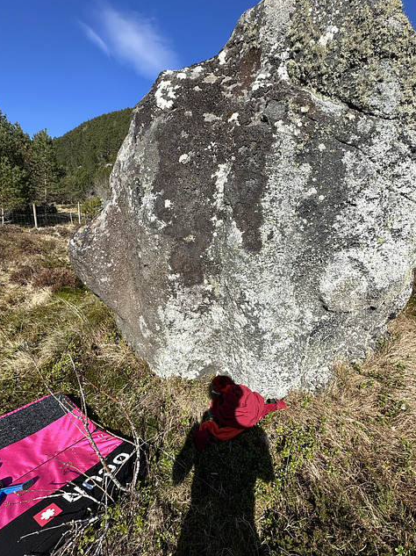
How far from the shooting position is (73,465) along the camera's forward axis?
2676mm

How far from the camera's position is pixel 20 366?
4.05 metres

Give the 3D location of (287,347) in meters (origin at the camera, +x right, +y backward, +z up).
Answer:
(0.85, -3.12, -0.75)

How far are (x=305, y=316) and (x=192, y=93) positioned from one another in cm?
253

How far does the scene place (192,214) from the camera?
2.99 meters

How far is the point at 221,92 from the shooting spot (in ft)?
9.47

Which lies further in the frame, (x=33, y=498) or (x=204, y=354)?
(x=204, y=354)

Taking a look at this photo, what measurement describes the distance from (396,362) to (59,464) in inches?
155

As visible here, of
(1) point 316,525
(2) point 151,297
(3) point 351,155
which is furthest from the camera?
(2) point 151,297

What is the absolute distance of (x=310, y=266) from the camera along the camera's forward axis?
2954 millimetres

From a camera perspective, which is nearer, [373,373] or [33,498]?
[33,498]

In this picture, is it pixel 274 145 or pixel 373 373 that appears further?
pixel 373 373

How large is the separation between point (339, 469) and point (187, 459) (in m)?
1.39

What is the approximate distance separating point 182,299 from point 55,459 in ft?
6.63

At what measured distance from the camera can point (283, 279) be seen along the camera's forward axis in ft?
9.48

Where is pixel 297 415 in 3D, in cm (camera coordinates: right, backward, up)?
(96, -308, -148)

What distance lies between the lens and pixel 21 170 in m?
20.3

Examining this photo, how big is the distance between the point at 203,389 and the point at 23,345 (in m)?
2.96

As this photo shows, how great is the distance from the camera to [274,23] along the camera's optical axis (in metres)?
2.64

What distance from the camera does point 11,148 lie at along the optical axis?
2342cm

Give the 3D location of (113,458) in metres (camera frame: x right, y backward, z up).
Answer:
(-0.90, -2.70, -1.71)

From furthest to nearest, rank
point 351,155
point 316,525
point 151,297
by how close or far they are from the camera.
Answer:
point 151,297 → point 351,155 → point 316,525

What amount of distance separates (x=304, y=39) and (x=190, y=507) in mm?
4117
